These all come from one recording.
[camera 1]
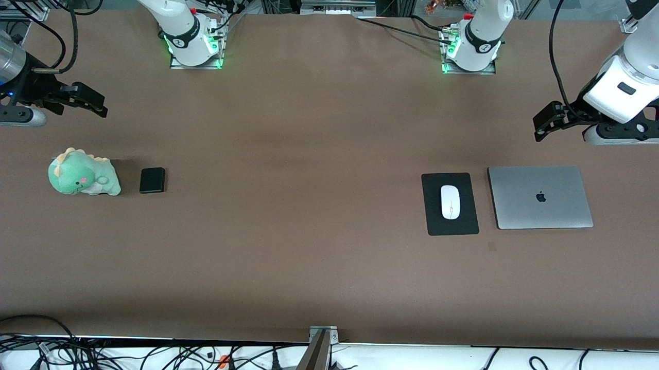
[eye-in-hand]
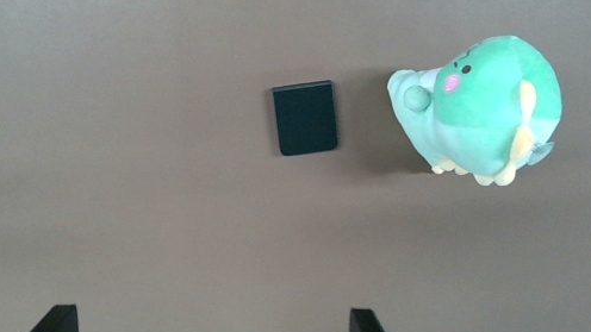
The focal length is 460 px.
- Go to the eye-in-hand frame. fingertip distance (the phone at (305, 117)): 0.421 m
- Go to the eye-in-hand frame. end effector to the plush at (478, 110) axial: 0.238 m
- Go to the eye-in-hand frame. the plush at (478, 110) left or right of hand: right
